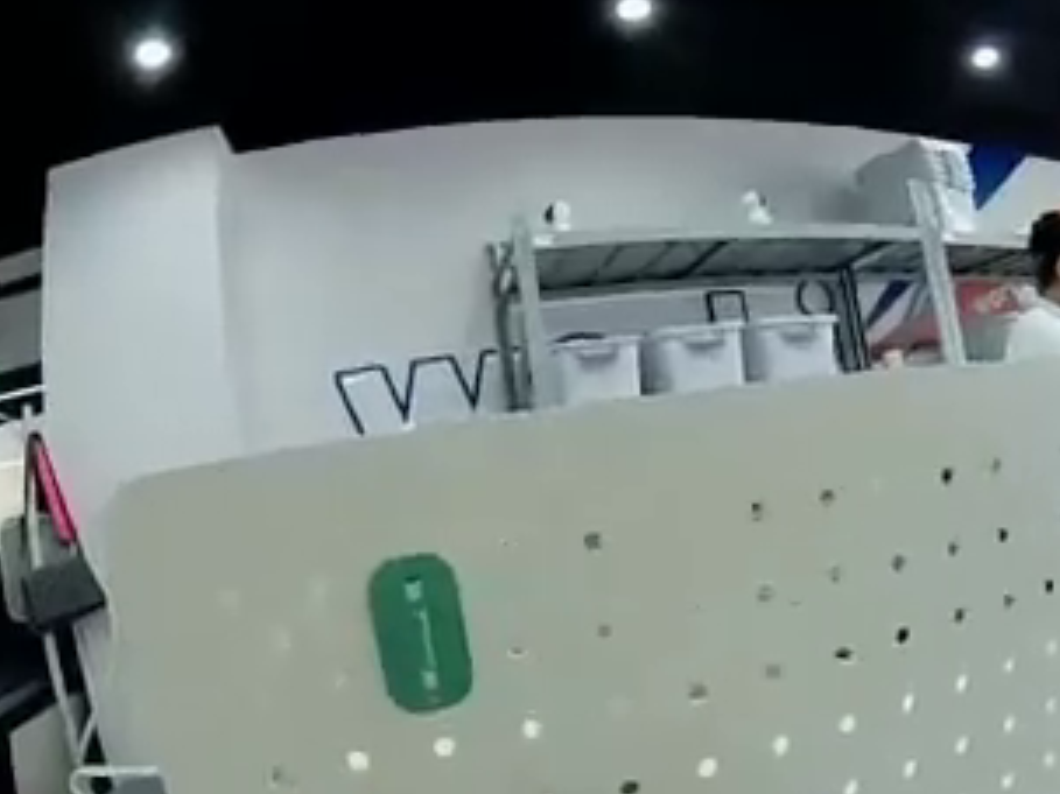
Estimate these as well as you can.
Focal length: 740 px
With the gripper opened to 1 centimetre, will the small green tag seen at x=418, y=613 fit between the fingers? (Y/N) N
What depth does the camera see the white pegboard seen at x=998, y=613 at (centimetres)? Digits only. 25.0
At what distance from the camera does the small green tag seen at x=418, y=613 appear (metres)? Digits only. 0.201
